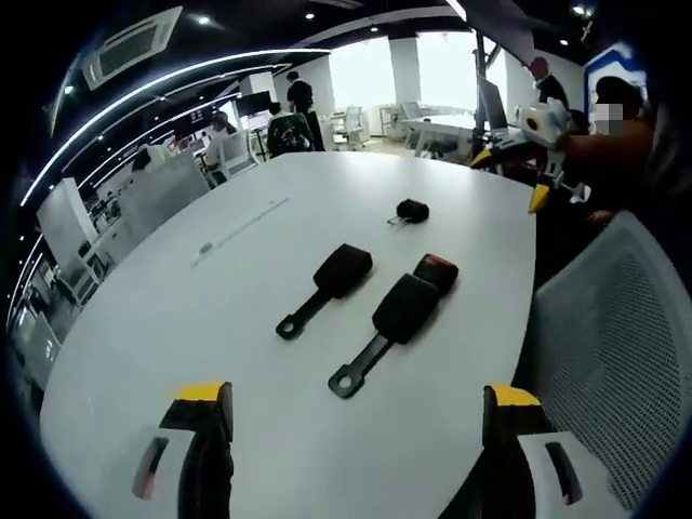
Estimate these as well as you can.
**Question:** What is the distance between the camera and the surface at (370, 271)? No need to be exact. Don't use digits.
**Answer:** thirty-two centimetres

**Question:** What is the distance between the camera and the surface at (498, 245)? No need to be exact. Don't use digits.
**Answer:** thirty-three centimetres

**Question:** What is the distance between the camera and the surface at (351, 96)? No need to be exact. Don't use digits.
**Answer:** three hundred thirty-four centimetres

